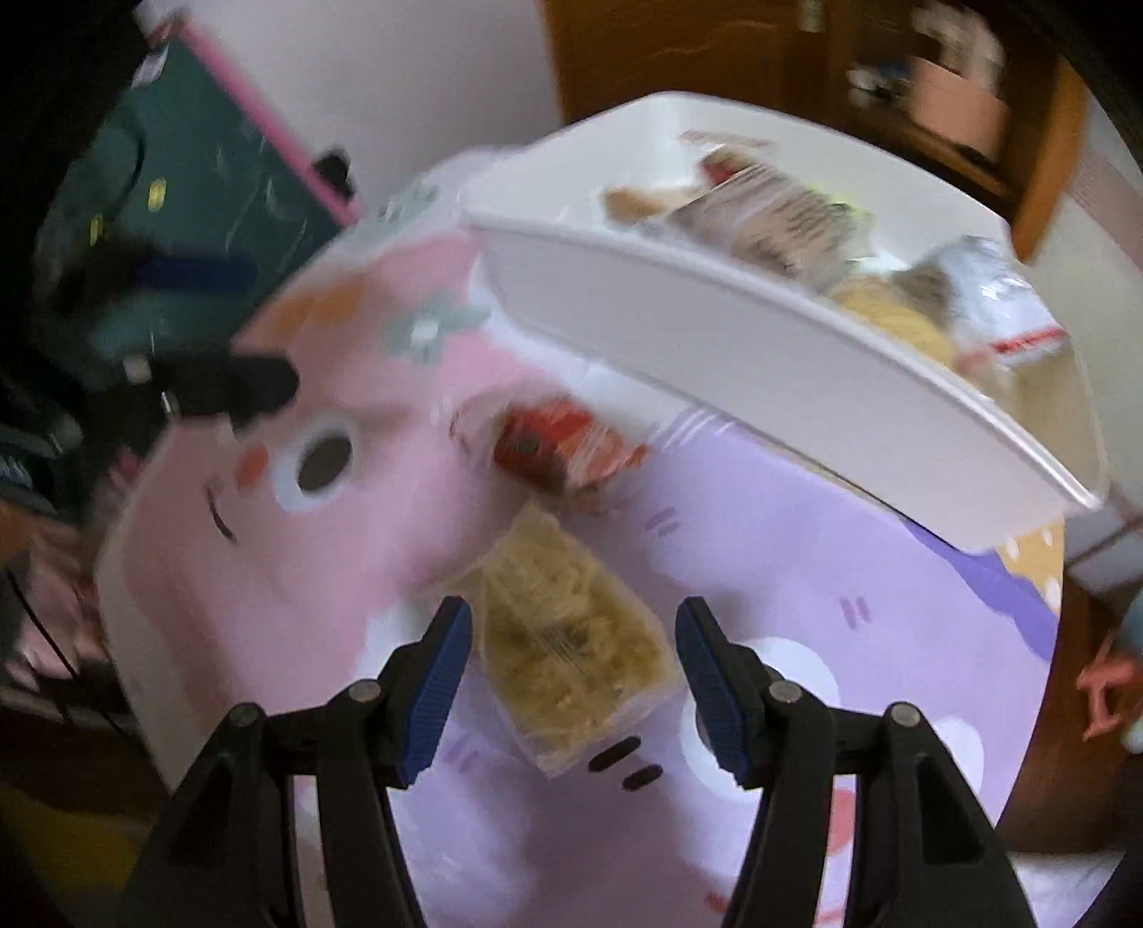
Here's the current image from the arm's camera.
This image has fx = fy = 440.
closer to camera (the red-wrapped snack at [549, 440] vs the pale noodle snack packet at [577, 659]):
the pale noodle snack packet
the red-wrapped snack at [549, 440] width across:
4.1 centimetres
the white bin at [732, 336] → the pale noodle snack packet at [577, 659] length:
12.5 centimetres
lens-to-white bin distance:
14.5 centimetres
